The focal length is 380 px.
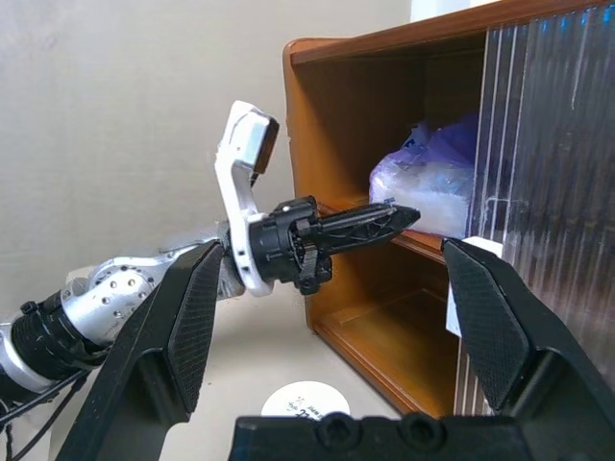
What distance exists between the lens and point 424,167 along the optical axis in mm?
278

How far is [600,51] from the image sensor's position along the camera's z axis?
140 mm

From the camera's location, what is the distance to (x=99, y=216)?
0.857 metres

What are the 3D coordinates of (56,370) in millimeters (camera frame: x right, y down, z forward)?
(-175, 100, 266)

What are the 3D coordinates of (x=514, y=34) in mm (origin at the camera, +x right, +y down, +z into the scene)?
(93, -86, 164)

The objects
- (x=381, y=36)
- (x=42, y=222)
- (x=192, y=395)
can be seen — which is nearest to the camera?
(x=192, y=395)

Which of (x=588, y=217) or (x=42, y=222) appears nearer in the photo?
(x=588, y=217)

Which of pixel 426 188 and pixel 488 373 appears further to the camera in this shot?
pixel 426 188

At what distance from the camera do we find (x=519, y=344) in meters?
0.071

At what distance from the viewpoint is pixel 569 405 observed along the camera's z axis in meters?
0.065

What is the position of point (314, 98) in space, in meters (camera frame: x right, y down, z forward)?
(0.011, -0.114, 0.330)

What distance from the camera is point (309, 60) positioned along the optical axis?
29.5cm

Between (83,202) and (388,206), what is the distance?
0.791 meters

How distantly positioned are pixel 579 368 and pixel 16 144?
0.956 metres

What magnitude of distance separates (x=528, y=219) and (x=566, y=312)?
46mm

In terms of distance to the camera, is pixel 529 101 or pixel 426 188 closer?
pixel 529 101

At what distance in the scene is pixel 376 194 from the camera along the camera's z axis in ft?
1.029

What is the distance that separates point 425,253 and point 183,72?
778 millimetres

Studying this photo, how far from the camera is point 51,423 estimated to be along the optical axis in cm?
28.8

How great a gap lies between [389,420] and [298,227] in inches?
7.99

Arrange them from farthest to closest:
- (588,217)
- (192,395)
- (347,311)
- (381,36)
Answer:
(347,311) → (381,36) → (588,217) → (192,395)

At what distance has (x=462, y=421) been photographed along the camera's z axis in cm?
6.2

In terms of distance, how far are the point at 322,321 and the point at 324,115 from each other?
217 millimetres
